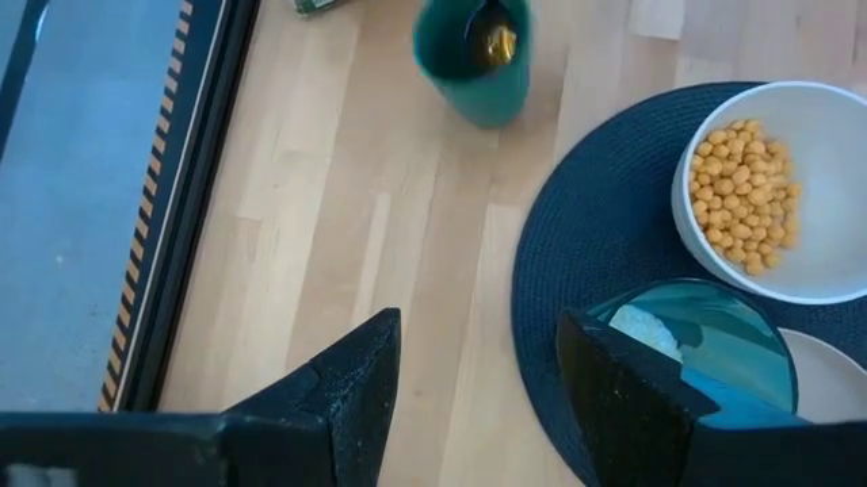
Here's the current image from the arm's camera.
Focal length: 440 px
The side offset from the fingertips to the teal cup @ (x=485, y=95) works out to 0.021 m to the right.
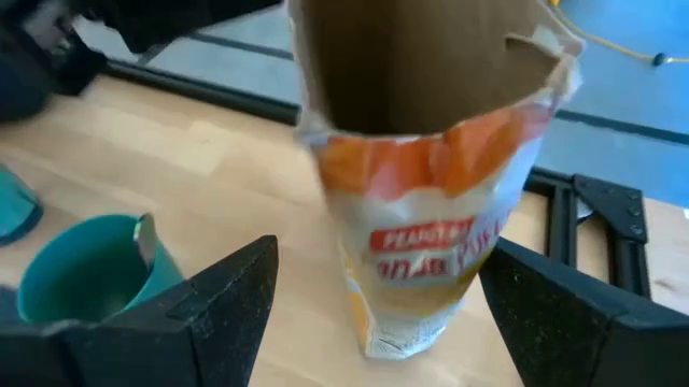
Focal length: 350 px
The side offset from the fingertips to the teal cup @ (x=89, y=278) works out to 0.191 m to the left.
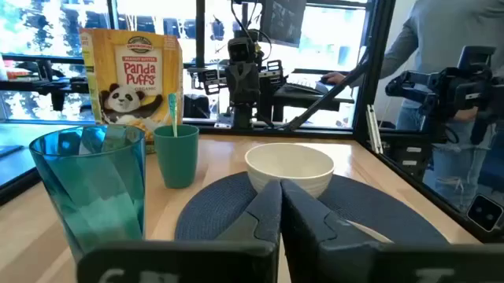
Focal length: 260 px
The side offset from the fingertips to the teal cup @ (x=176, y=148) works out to 0.141 m to the left.
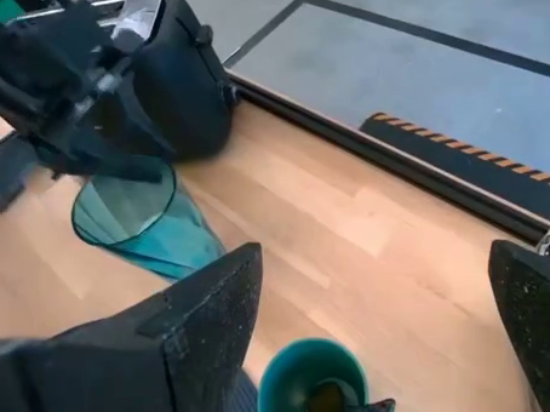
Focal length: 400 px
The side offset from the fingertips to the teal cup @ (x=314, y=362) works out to 0.028 m to the left.
